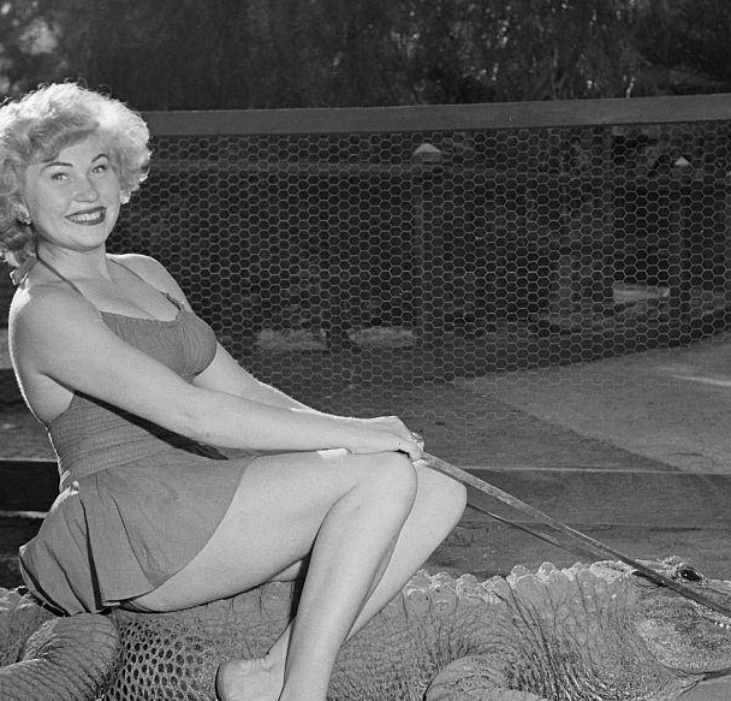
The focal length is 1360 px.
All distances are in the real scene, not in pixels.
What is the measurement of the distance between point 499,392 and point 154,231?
2.51m

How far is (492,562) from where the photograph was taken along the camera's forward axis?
15.5ft

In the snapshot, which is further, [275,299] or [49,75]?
[49,75]

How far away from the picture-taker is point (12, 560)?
16.0 ft

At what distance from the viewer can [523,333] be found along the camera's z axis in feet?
30.2

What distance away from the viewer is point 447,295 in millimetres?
9101

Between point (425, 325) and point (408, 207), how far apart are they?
1642 mm

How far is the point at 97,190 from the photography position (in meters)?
3.02

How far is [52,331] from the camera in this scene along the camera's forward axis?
2.84m

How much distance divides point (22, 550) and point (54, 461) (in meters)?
2.67

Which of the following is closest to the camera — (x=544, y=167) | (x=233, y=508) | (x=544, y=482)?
(x=233, y=508)

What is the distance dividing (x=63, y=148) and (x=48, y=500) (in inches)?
109

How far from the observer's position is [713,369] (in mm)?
9992

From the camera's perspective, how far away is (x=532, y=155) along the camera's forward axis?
11.5m

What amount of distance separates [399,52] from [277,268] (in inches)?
145

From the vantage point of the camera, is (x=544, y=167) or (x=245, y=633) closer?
(x=245, y=633)

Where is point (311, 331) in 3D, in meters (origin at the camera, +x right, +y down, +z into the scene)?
(-0.35, -0.13, 8.87)

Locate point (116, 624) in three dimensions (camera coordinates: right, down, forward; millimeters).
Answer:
(-559, 614, 3063)

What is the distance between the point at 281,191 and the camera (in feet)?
31.0

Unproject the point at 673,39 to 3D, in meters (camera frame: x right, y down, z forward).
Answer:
(3.74, -3.78, 16.47)

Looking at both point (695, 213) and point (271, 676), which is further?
point (695, 213)

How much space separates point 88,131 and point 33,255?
12.1 inches

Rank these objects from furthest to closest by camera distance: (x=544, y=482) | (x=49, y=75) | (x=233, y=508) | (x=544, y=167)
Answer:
(x=49, y=75), (x=544, y=167), (x=544, y=482), (x=233, y=508)
